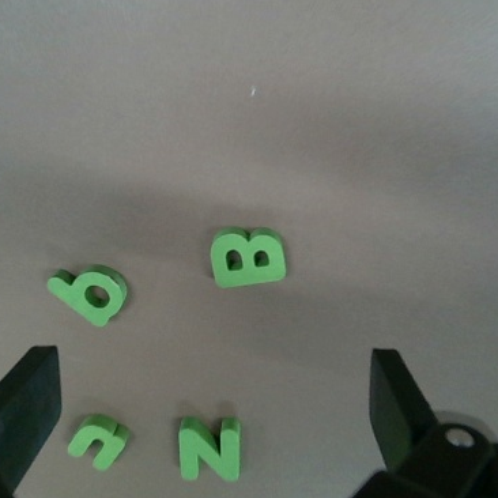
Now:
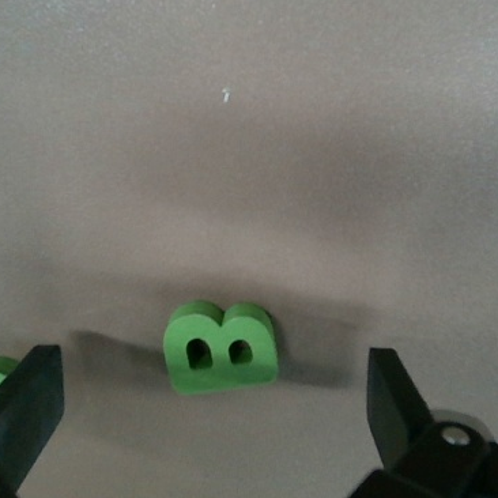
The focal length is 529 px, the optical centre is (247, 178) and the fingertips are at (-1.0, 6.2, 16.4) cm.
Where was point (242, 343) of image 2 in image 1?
[263, 253]
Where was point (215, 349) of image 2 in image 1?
[244, 256]
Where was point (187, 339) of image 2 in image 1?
[226, 250]
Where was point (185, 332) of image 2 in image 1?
[225, 246]
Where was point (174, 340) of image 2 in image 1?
[218, 251]
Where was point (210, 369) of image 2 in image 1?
[241, 270]
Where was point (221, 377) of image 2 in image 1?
[248, 275]
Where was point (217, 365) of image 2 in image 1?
[245, 267]
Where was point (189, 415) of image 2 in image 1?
[226, 300]
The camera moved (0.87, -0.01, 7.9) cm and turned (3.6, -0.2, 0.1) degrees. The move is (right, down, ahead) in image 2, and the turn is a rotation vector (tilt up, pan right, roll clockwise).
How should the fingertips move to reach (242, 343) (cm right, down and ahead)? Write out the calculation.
In image 1: (263, 253)
Lens distortion: small
Without the rotation = (263, 253) rotated by (-3.6, 0.2, -0.1) degrees = (265, 287)
Parallax in y = 287 − 343 = -56 px
Pixels from centre = 287 − 178 = 109 px
Depth = (focal length × move down − pixels from centre × move ahead) ÷ parallax = (529 × (-0.01) − 109 × 7.9) ÷ (-56) = (-5.29 − 861.1) ÷ (-56) = -866.39 ÷ (-56) = 15.5 cm
Right of the camera = (x − centre x) × depth ÷ focal length = (242 − 247) × 15.5 ÷ 529 = -0.1 cm
Down from the camera = (y − centre y) × depth ÷ focal length = (343 − 178) × 15.5 ÷ 529 = 4.8 cm
From the fingertips = (right, down, depth) − fingertips = (-0.1, 4.8, 15.5) − (-1.0, 6.2, 16.4) = (0.9, -1.4, -0.9) cm
Is that point where the fingertips would close? maybe
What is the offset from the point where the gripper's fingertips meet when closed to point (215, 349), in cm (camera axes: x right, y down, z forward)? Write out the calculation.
In image 1: (244, 256)
Lens distortion: small
Without the rotation = (244, 256) rotated by (-3.6, 0.2, -0.1) degrees = (246, 290)
Parallax in y = 290 − 349 = -59 px
Pixels from centre = 290 − 178 = 112 px
Depth = (focal length × move down − pixels from centre × move ahead) ÷ parallax = (529 × (-0.01) − 112 × 7.9) ÷ (-59) = (-5.29 − 884.8) ÷ (-59) = -890.09 ÷ (-59) = 15.1 cm
Right of the camera = (x − centre x) × depth ÷ focal length = (215 − 247) × 15.1 ÷ 529 = -0.9 cm
Down from the camera = (y − centre y) × depth ÷ focal length = (349 − 178) × 15.1 ÷ 529 = 4.9 cm
From the fingertips = (right, down, depth) − fingertips = (-0.9, 4.9, 15.1) − (-1.0, 6.2, 16.4) = (0.1, -1.3, -1.3) cm
Is that point where the fingertips would close? maybe
